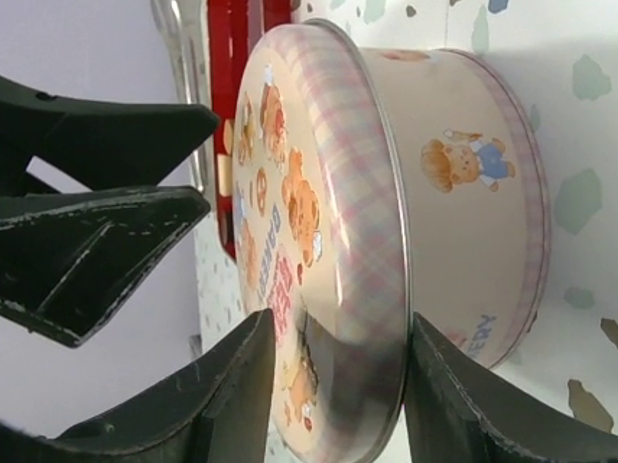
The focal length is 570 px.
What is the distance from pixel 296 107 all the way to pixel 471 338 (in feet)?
0.281

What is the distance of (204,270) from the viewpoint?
0.766 meters

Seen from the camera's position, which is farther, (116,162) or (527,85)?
(116,162)

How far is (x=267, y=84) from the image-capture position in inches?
6.36

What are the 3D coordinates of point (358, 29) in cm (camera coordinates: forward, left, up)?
(28.6, -2.5, 10.1)

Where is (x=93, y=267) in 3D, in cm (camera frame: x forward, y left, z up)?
(22.4, 8.3, -1.4)

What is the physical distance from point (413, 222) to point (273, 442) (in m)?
0.426

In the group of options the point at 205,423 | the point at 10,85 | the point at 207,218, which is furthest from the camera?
the point at 207,218

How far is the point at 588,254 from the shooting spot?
162 mm

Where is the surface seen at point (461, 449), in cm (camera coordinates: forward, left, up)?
(7.3, -2.0, -2.9)

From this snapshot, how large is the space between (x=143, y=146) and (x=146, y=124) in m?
0.012

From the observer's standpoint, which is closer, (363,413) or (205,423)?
(205,423)

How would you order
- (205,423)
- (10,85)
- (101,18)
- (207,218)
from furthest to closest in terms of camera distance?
1. (101,18)
2. (207,218)
3. (10,85)
4. (205,423)

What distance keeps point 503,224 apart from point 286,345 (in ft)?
0.230

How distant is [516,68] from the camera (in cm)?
18.5

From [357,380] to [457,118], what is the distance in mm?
80

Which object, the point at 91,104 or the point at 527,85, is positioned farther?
the point at 91,104

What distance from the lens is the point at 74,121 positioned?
0.272 metres

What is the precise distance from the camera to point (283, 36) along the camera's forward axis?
15.3 centimetres

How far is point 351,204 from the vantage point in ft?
0.396

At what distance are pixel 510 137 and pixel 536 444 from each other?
122mm

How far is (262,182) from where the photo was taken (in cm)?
17.4

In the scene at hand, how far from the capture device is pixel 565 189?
6.66 inches
